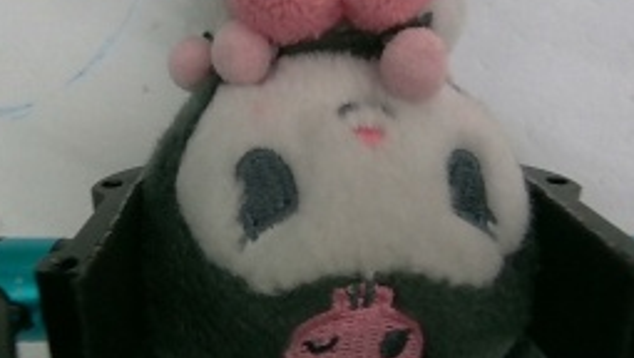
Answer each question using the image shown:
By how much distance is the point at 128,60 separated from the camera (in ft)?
0.417

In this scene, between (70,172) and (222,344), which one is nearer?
(222,344)

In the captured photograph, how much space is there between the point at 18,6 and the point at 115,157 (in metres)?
0.048

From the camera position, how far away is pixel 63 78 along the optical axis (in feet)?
0.417

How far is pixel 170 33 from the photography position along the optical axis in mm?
127

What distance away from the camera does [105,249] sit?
6.5 cm

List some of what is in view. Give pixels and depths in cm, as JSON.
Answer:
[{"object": "plush toy", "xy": [351, 257], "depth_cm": 6.9}]

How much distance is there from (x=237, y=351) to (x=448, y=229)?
0.032m

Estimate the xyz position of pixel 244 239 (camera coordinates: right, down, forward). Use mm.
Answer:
(-9, 8, 69)

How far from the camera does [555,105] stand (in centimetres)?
12.1

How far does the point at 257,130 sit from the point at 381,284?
26 mm

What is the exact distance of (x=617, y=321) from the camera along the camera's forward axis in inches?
2.71

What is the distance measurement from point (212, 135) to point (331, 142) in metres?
0.016

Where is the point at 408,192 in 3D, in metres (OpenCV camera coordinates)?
(0.012, 0.002, 0.071)

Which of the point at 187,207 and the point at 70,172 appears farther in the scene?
the point at 70,172

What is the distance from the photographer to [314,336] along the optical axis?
0.230ft

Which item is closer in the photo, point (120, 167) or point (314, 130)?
point (314, 130)

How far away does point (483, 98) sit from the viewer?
0.122 m
